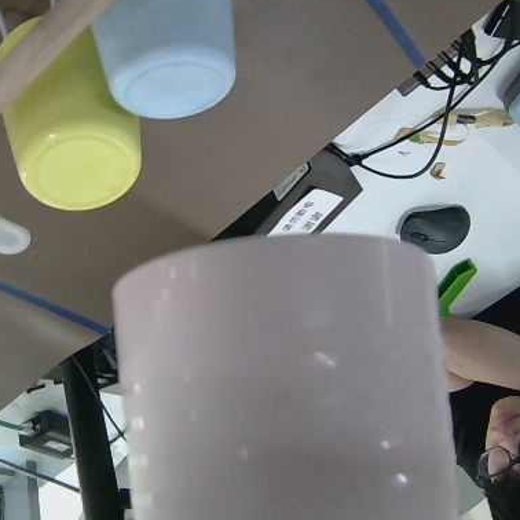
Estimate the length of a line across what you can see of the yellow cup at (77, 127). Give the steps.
True size ≈ 5.4 cm
Edge pixels: (15, 162), (118, 105)
Size in the image = √((118 − 15)² + (162 − 105)²) = 118 px
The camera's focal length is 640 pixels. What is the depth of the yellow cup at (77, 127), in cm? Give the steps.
Distance from the camera = focal length × true size ÷ size in the image = 640 × 5.4 ÷ 118 = 29.3 cm
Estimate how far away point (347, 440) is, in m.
0.094
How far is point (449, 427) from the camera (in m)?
0.112
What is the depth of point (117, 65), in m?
0.273
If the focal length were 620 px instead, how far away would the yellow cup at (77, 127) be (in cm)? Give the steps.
Distance from the camera = focal length × true size ÷ size in the image = 620 × 5.4 ÷ 118 = 28.4 cm
